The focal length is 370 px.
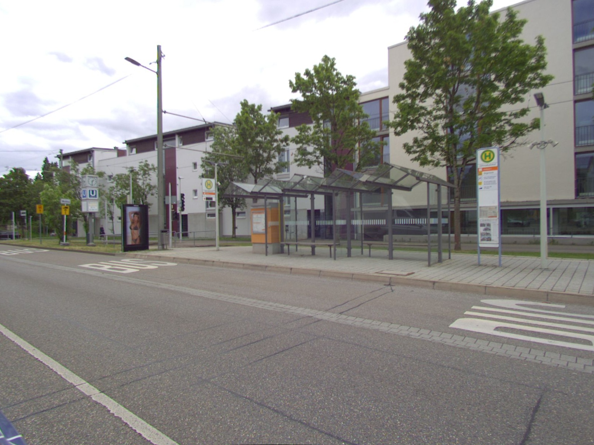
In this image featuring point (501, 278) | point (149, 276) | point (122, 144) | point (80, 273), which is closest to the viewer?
point (501, 278)

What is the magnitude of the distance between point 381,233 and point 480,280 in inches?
957

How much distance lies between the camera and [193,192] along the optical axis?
37151mm

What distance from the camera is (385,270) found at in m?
9.81

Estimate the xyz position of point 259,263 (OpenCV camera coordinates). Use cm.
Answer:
(-122, 128, 1182)

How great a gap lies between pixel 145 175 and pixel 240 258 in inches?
1113

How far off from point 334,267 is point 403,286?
2.42 meters

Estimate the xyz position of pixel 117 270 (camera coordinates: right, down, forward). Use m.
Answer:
(-6.20, 1.62, 12.44)

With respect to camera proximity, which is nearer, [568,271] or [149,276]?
[568,271]

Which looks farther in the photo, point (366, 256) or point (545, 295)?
point (366, 256)

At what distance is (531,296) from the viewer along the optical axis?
23.0 ft

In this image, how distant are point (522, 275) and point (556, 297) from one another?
1.65 metres

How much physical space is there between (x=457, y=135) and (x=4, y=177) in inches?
2386

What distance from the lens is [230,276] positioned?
10.5m

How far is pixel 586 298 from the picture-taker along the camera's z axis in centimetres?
657

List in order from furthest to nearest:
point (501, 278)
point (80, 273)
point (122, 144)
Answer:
point (122, 144), point (80, 273), point (501, 278)

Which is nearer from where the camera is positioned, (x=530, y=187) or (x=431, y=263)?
(x=431, y=263)

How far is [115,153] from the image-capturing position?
157 ft

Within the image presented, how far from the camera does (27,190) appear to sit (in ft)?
165

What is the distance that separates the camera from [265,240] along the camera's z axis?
47.6 ft

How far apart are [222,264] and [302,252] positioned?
12.9ft

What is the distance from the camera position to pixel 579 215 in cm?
1953

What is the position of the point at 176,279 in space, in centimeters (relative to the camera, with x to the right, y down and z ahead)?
(-349, 159, 1055)
